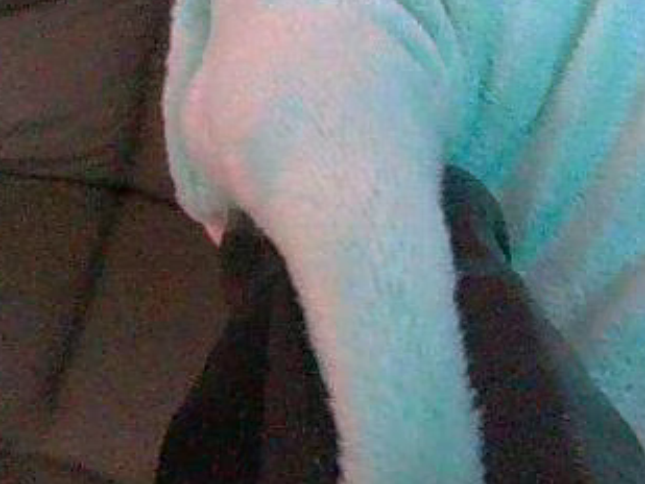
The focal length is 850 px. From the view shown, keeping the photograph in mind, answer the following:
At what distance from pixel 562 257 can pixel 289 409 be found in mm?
52

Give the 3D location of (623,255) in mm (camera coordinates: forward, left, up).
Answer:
(101, -35, -1)

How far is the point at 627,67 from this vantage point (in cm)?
10.6

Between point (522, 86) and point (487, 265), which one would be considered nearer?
point (487, 265)

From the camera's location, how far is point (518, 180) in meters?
0.105

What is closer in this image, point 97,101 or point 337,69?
point 337,69

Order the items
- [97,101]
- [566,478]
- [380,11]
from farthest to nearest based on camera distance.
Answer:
[97,101], [380,11], [566,478]

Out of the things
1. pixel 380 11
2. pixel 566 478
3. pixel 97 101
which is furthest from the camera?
pixel 97 101

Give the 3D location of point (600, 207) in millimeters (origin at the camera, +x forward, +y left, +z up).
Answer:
(103, -34, 4)

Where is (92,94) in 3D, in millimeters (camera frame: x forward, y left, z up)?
(636, 175, 112)

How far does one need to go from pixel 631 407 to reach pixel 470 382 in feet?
0.115

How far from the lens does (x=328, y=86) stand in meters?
0.072

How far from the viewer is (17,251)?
1.901 ft

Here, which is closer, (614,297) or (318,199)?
(318,199)

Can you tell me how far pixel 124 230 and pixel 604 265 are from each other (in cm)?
56.0

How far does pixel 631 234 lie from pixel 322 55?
0.156 feet

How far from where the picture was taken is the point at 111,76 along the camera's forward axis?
639mm

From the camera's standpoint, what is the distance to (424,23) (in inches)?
3.78

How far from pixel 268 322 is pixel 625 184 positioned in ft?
0.185

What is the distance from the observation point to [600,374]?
0.308 feet

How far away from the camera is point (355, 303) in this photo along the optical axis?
0.063 meters

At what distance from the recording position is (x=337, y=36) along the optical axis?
0.079 meters
